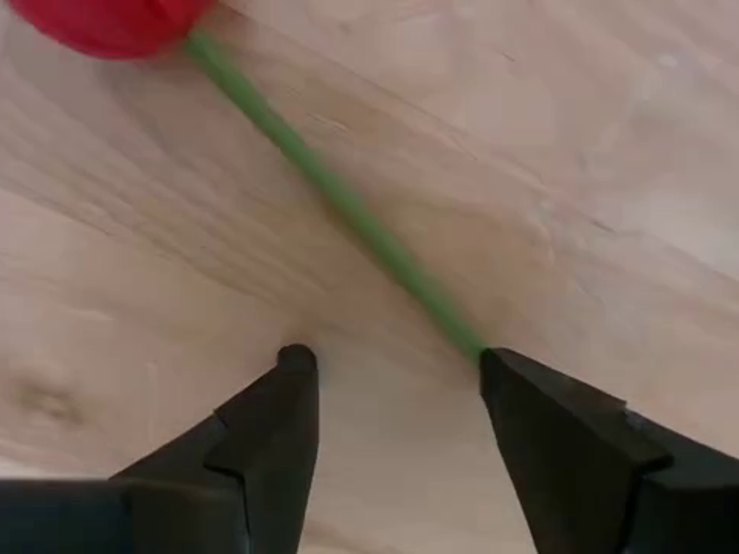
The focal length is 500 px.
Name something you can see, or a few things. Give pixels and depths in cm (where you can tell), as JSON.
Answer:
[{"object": "red tulip", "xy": [114, 19]}, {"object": "green stem", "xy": [341, 200], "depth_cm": 10.7}]

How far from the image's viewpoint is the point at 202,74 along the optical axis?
0.098 meters

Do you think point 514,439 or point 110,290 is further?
point 110,290

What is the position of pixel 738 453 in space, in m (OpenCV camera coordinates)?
(0.106, 0.051, 0.145)

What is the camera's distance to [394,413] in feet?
0.422

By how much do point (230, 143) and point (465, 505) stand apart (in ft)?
0.377

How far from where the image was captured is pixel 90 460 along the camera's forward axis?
124mm

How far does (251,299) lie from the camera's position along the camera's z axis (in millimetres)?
114

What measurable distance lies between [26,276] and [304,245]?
2.41 inches

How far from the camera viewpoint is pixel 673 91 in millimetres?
109

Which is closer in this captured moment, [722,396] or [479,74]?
[479,74]

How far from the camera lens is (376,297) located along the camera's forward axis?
0.117 metres

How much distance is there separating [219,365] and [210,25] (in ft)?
0.243

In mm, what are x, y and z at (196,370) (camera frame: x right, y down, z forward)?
(-42, 22, 119)

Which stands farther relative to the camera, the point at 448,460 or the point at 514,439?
the point at 448,460

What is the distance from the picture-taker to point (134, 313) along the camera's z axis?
0.369 feet

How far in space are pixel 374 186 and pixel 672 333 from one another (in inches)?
3.41

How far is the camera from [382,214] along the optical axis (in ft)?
0.364
